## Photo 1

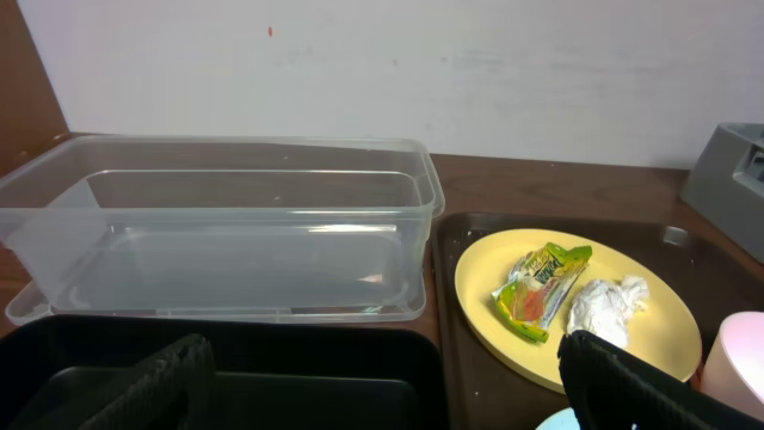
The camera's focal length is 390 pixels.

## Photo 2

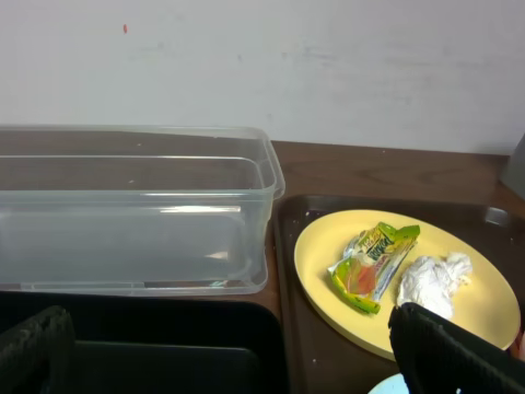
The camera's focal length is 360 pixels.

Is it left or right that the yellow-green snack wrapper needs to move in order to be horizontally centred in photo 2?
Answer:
left
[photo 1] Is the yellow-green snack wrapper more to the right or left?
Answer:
right
